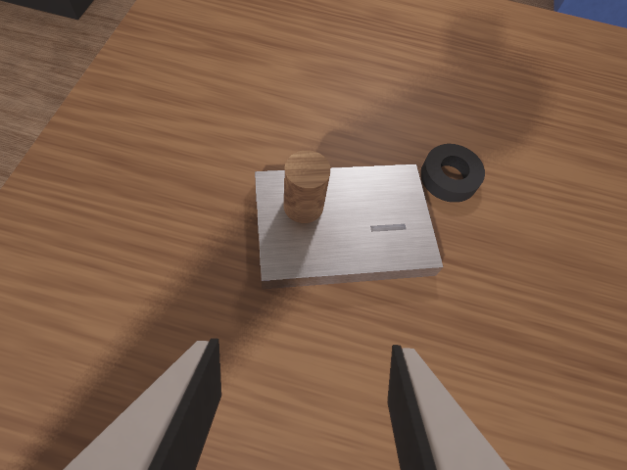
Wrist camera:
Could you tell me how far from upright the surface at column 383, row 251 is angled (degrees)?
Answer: 90 deg
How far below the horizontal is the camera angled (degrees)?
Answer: 63 deg
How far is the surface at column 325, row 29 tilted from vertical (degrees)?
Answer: 90 deg
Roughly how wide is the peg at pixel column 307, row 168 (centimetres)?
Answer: 4 centimetres
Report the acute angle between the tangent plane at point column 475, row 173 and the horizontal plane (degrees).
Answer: 0 deg
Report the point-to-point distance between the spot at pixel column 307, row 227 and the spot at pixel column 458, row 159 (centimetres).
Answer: 19 centimetres
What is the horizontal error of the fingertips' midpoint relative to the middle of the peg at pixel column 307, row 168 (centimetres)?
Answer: 21 centimetres
